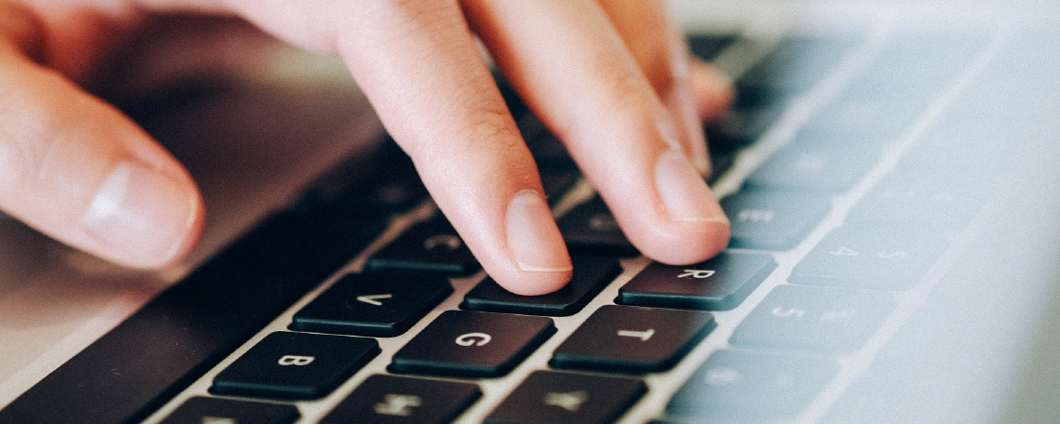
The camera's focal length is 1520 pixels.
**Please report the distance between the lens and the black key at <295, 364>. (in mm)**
I'd say 174 millimetres.

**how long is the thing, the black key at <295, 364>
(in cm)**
I'd put the black key at <295, 364> at 1.9 centimetres.

